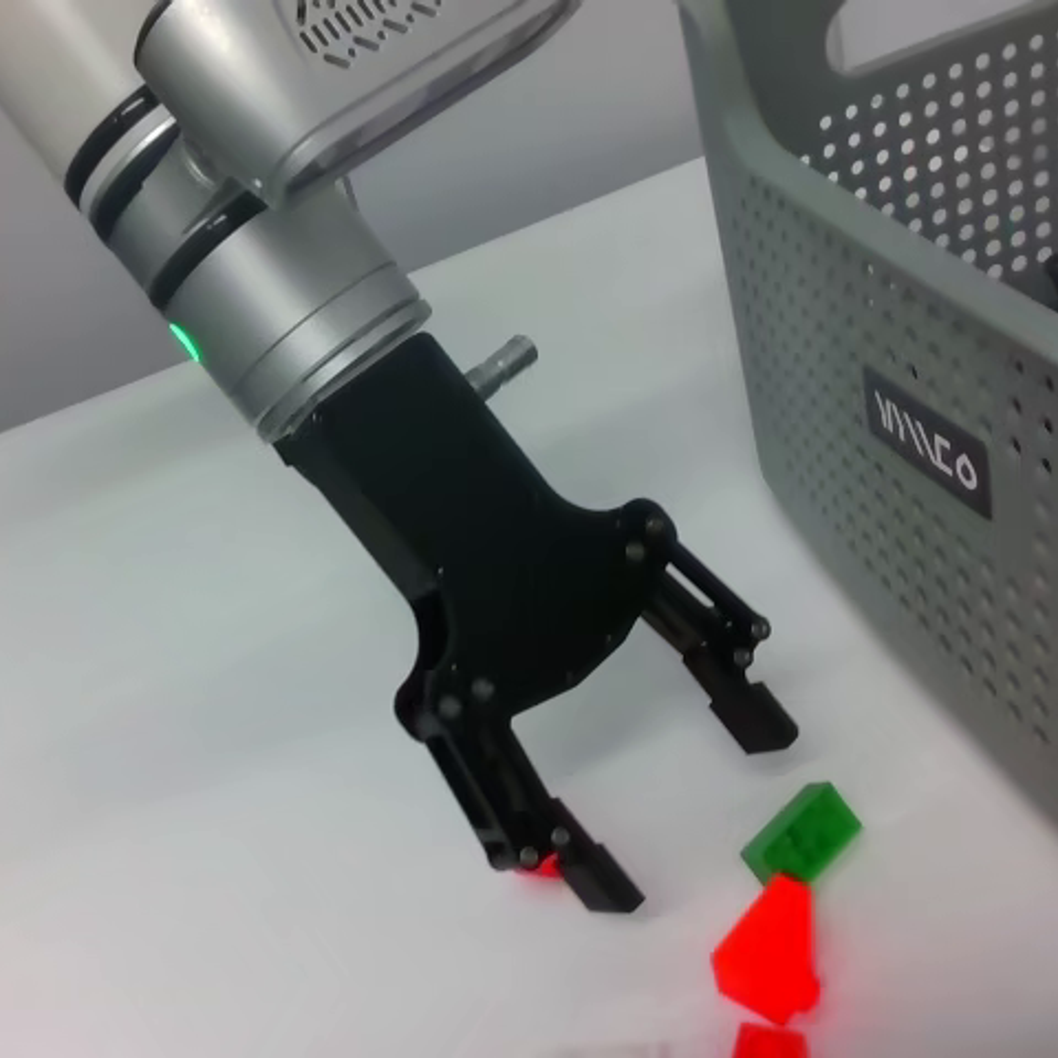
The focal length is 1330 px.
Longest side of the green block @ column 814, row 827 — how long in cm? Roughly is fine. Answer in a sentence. Tip to tip, the green block @ column 814, row 827 measures about 3 cm.
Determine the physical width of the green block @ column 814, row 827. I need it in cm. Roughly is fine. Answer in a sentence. Width-wise, the green block @ column 814, row 827 comes in at 2 cm.
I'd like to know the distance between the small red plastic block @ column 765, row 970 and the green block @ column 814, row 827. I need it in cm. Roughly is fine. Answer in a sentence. As the crow flies, the small red plastic block @ column 765, row 970 to the green block @ column 814, row 827 is 5 cm.
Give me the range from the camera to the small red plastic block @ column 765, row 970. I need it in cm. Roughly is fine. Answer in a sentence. From the lens, the small red plastic block @ column 765, row 970 is about 33 cm away.
